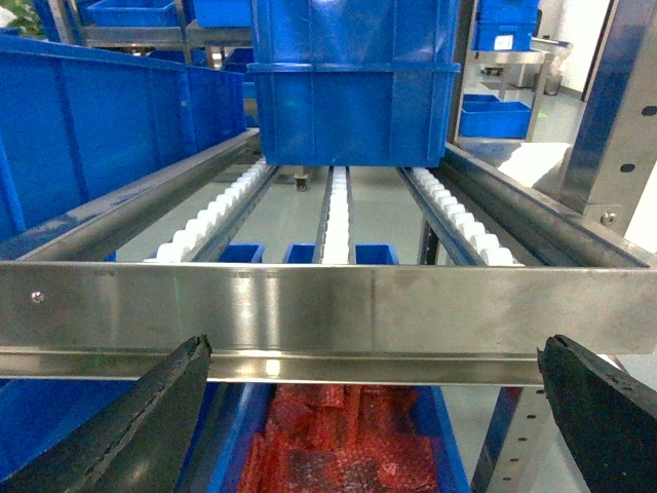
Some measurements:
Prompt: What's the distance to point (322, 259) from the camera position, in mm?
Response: 364

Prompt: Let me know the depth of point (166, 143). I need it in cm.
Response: 65.7

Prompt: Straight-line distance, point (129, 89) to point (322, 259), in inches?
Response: 15.1

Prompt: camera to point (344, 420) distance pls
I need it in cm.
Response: 76.3

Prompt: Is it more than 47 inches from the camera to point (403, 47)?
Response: no

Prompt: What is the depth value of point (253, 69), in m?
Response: 0.657

